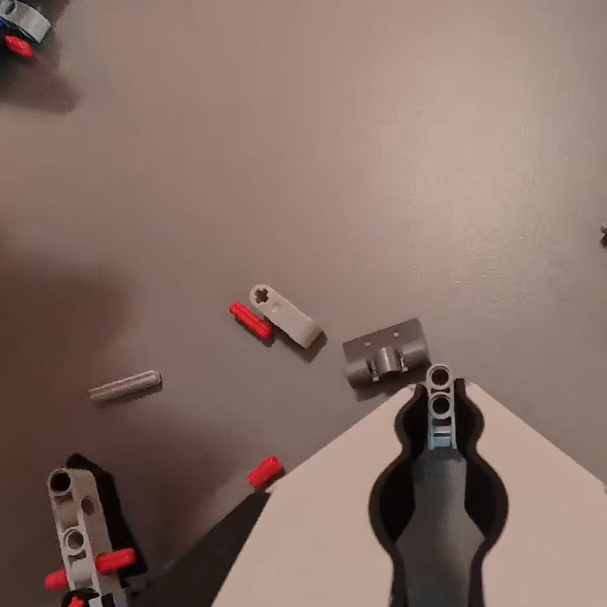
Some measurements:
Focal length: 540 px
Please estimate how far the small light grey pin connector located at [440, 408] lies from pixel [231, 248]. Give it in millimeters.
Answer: 88 mm
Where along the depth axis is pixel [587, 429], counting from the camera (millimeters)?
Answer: 130 mm
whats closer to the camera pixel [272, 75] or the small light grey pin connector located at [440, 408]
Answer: The small light grey pin connector located at [440, 408]
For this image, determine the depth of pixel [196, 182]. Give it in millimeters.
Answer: 207 mm
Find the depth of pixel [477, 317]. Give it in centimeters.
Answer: 15.3 cm
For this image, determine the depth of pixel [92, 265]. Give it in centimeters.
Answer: 21.3 cm
